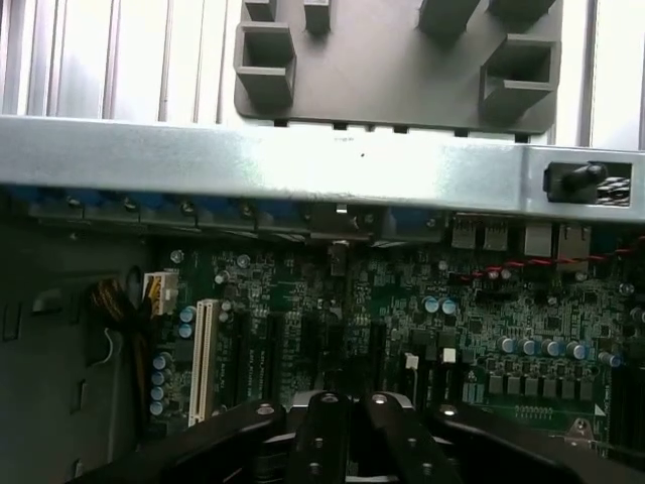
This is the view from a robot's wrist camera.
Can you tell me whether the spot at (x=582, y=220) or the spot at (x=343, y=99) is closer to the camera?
The spot at (x=582, y=220) is closest.
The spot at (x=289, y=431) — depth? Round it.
I'd say 0.10 metres.
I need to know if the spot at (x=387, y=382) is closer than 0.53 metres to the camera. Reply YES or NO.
YES
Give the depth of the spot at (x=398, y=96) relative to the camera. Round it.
0.26 metres from the camera.
